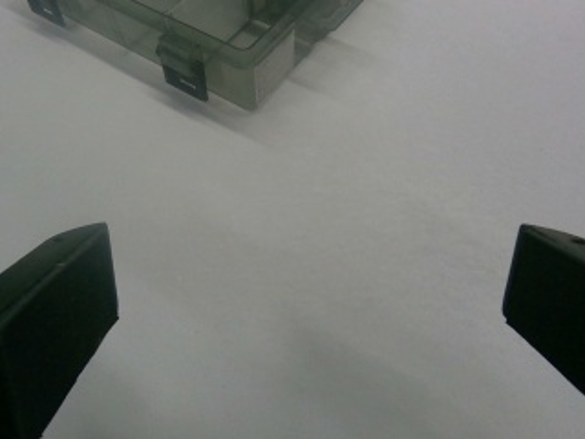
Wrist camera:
i need the depth for the spot at column 534, row 97
(Unit: cm) Number only.
22

Does the spot at column 527, row 346 or the spot at column 567, row 114 sit farther from the camera?
spot at column 567, row 114

Is the spot at column 287, row 233 or the spot at column 72, row 110 the nearer one?
spot at column 287, row 233

distance from camera to the spot at column 445, row 96, in cm? Number only.
22

Compute the depth of the spot at column 481, row 183 in camera coordinates. (Unit: cm) Number only.
20

